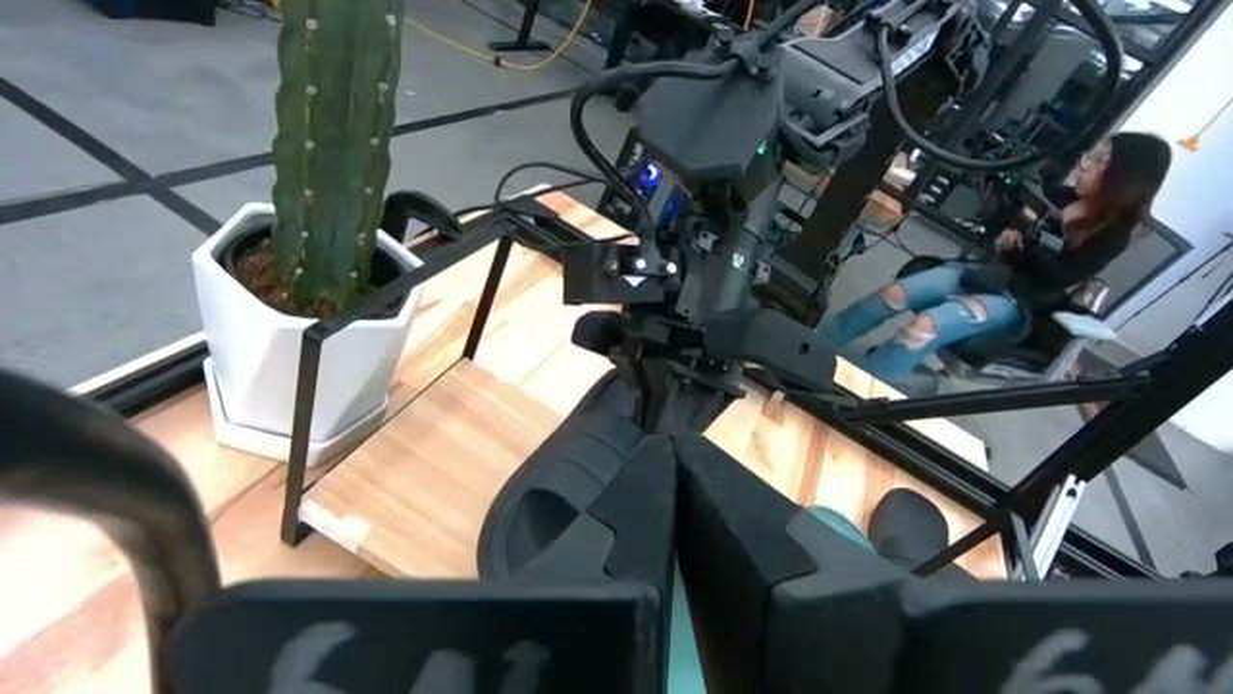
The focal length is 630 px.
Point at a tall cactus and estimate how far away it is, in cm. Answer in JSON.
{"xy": [340, 37], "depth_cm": 32.4}
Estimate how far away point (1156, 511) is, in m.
3.114
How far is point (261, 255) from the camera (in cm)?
43.1
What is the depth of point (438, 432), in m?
0.476
